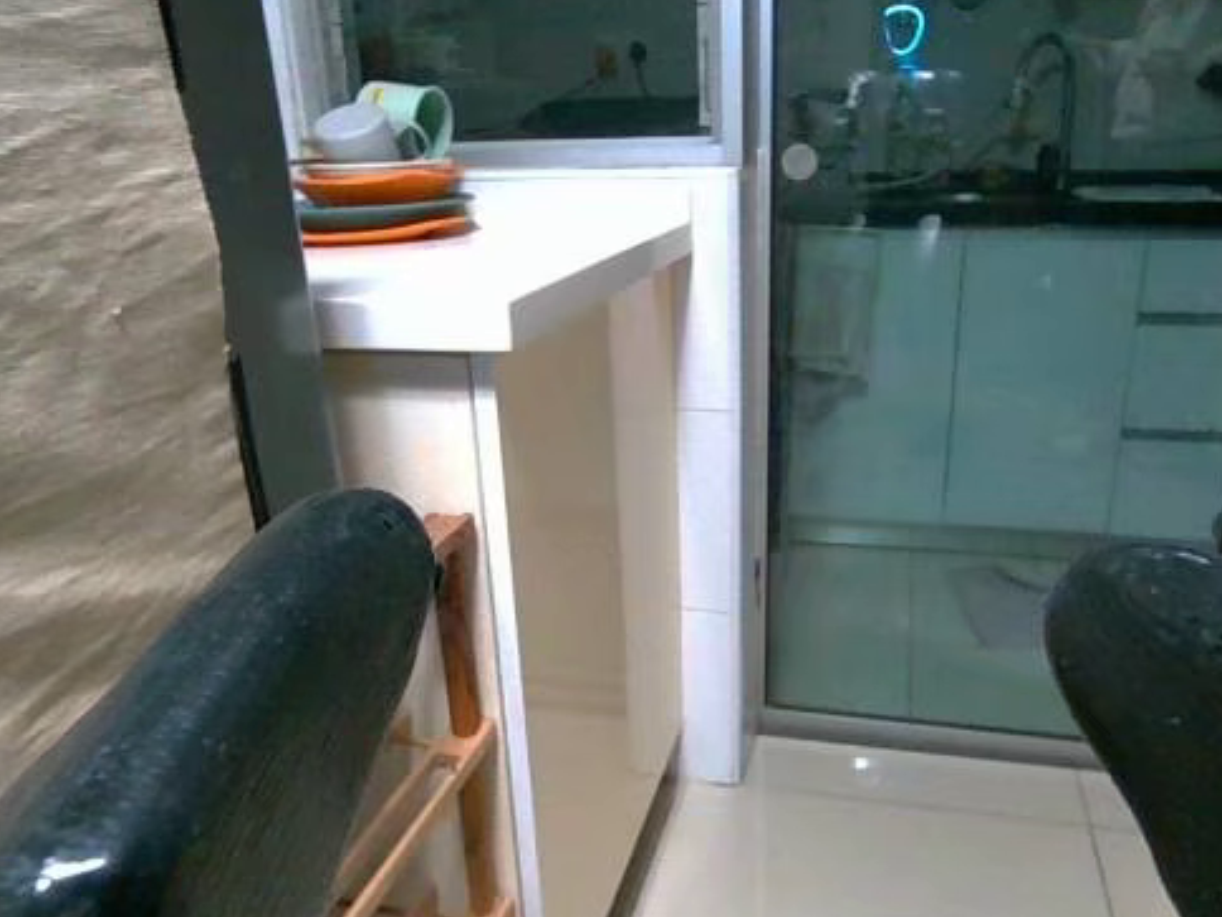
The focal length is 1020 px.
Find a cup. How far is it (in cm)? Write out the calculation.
Pixel: (417, 107)
Edges: (394, 132), (434, 86)
Apparent size = √((434 - 394)² + (132 - 86)²) = 61 px
Physical size ≈ 6.9 cm
Depth = focal length · physical size / apparent size = 1020 · 6.9 / 61 = 115.4 cm
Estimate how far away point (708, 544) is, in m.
1.20
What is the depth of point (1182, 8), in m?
1.05
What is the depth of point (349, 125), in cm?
106.7
